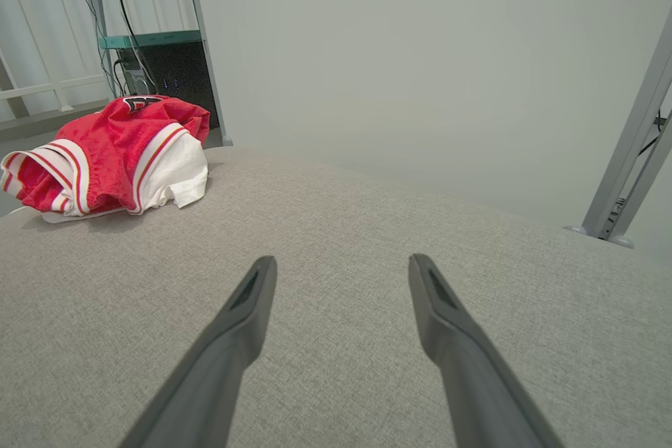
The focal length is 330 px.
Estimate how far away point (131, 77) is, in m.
1.425
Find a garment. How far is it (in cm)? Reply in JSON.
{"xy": [107, 157], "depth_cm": 31.6}
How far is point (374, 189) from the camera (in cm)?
39.4
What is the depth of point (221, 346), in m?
0.072
